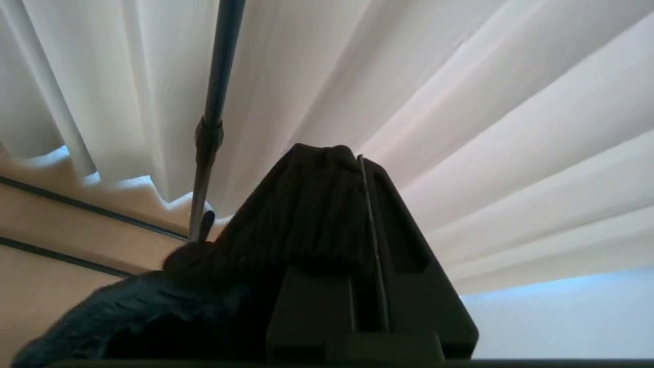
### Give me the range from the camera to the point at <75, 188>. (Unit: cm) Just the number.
105.9

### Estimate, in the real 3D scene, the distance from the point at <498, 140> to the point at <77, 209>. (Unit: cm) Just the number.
119.7

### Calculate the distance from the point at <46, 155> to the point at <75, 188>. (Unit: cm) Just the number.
14.0

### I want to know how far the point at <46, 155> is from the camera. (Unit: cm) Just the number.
105.3

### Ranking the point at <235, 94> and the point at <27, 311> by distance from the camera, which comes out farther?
point at <27, 311>

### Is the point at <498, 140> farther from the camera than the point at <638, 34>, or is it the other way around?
point at <498, 140>

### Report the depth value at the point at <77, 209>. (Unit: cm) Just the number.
103.5

